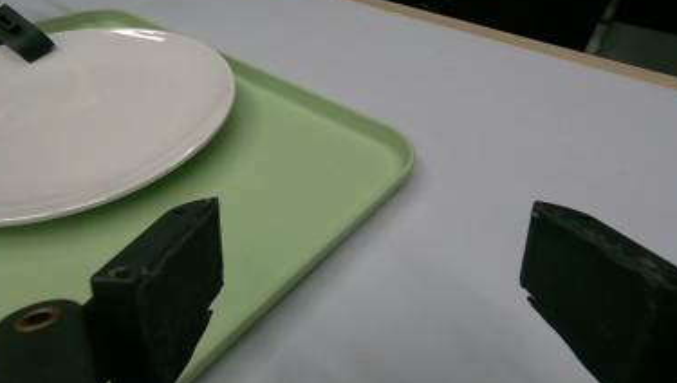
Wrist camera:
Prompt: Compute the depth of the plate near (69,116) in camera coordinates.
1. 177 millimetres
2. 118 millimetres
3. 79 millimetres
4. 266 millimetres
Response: 4

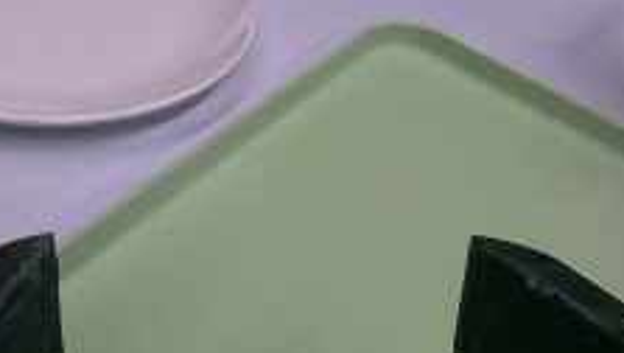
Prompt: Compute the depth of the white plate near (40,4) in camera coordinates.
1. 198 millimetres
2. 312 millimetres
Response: 2

